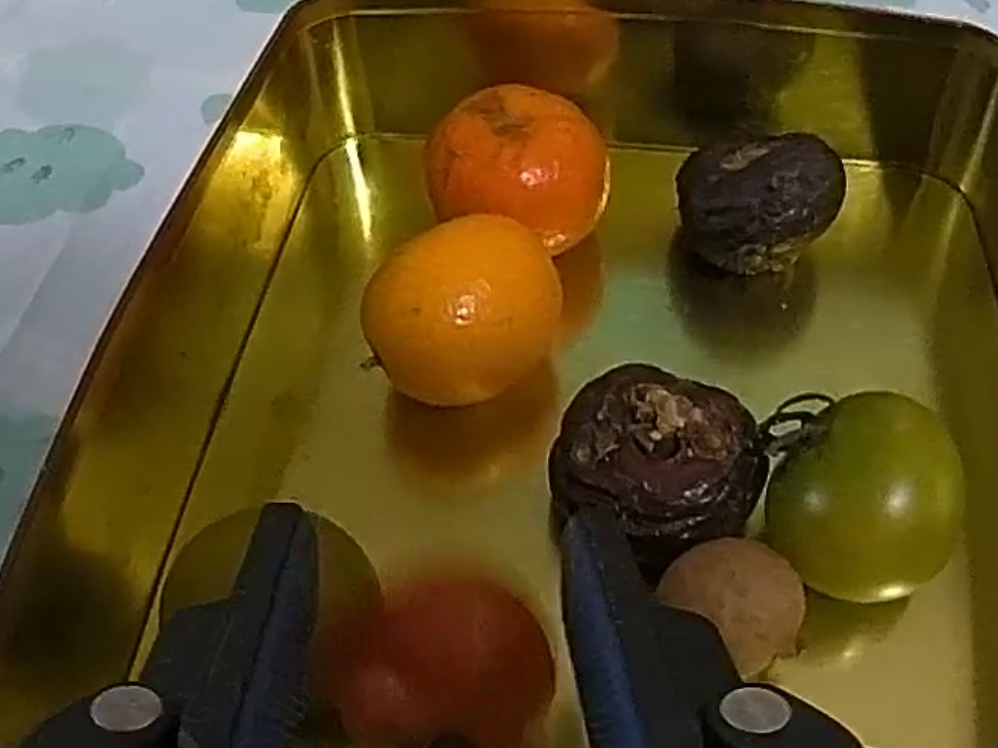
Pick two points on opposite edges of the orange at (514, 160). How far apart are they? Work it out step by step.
Actual span: about 4.1 cm
Opposite edges: (431, 134), (608, 191)
Span in pixels = sqrt((608 - 431)^2 + (191 - 134)^2) = 186 px
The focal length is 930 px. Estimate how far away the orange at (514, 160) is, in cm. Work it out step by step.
Depth = focal length * actual span / span in pixels = 930 * 4.1 / 186 = 20.5 cm
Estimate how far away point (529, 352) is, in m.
0.18
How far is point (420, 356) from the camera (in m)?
0.17
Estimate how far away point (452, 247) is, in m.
0.18
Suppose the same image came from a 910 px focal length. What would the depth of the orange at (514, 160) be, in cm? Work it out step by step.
Depth = focal length * actual span / span in pixels = 910 * 4.1 / 186 = 20.1 cm
